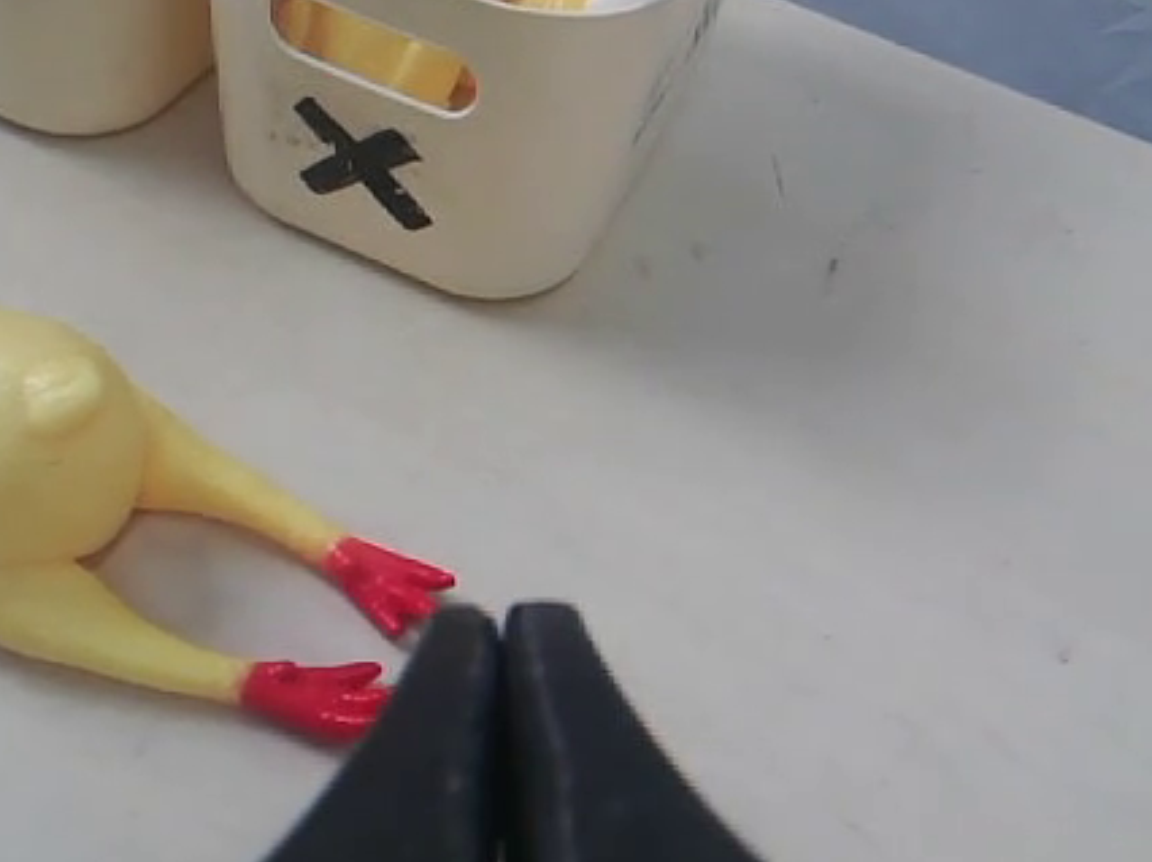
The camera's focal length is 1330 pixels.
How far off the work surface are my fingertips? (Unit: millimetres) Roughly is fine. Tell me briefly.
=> To bring its tips level with the work surface, the hand must descend 264 mm.
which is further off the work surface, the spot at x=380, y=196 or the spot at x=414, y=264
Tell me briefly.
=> Of the spot at x=380, y=196 and the spot at x=414, y=264, the spot at x=380, y=196 is higher.
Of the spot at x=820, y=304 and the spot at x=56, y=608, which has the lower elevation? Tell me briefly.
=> The one that's lower is the spot at x=820, y=304.
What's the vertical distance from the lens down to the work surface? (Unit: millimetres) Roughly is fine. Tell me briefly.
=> The lens's height over the work surface is 374 mm.
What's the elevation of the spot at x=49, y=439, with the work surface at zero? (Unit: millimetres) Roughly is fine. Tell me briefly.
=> Measured up from the work surface, the spot at x=49, y=439 is at 67 mm.
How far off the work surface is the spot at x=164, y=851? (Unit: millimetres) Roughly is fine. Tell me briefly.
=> Relative to the work surface, the height of the spot at x=164, y=851 is 0 mm.
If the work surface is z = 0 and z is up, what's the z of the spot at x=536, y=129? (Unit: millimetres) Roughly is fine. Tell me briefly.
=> The spot at x=536, y=129 is 100 mm above the work surface.
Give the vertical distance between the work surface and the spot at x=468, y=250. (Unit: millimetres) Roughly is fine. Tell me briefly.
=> Measured up from the work surface, the spot at x=468, y=250 is at 34 mm.
